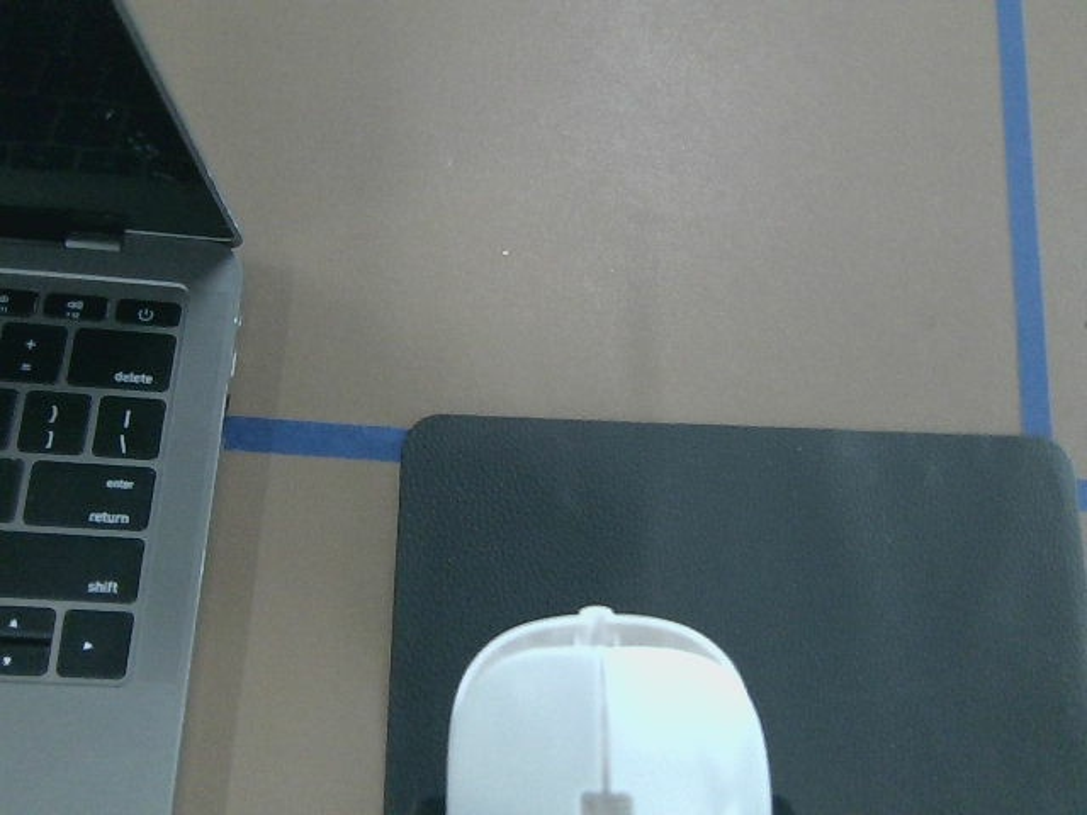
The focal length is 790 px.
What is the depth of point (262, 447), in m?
0.220
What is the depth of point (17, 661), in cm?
19.6
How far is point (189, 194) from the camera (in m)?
0.199
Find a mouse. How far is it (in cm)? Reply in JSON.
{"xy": [595, 712], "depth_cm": 13.3}
